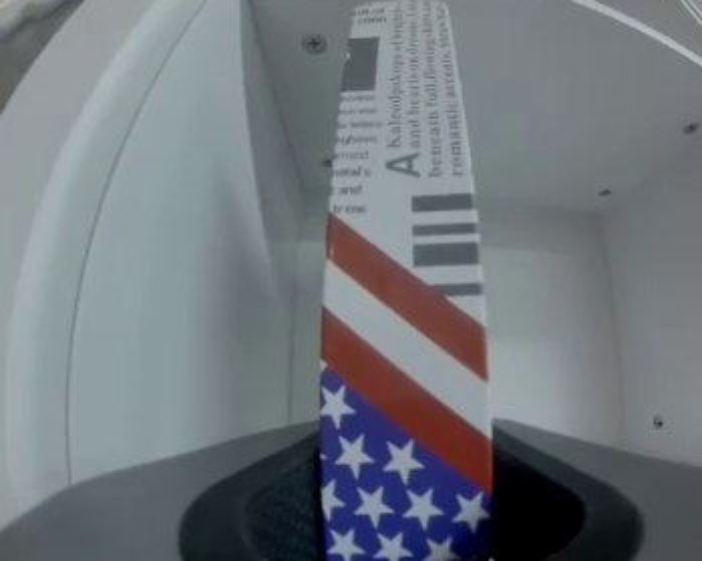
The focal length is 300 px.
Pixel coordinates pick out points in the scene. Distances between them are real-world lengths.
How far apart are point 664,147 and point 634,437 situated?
1.047 ft

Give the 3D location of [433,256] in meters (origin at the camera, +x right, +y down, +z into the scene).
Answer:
(0.020, -0.006, 0.073)

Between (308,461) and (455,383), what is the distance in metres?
0.041

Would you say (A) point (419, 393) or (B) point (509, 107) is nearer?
(A) point (419, 393)

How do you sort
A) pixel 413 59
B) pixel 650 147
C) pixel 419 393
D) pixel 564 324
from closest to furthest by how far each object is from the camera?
pixel 419 393, pixel 413 59, pixel 650 147, pixel 564 324

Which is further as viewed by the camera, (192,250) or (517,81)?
(517,81)

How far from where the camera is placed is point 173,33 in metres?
0.083

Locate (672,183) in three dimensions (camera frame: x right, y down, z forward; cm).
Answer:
(31.6, -9.8, 19.2)

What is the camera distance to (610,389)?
0.263 m

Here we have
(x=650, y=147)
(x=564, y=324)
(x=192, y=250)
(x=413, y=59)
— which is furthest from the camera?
(x=564, y=324)

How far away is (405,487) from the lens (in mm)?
63

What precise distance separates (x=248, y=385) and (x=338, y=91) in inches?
8.04

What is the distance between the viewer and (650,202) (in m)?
0.224

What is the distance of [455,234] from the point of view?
7.4cm

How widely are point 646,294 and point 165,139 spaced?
41.2 centimetres

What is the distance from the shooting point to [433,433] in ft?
0.211

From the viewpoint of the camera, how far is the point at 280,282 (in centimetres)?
25.1

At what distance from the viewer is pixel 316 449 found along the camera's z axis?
0.075 m

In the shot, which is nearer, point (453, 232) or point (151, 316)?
point (453, 232)

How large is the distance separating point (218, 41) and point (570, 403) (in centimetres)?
41.1

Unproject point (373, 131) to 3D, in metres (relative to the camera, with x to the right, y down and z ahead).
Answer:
(0.006, -0.045, 0.085)

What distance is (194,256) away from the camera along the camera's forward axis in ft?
0.398

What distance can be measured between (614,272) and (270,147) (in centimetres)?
39.5
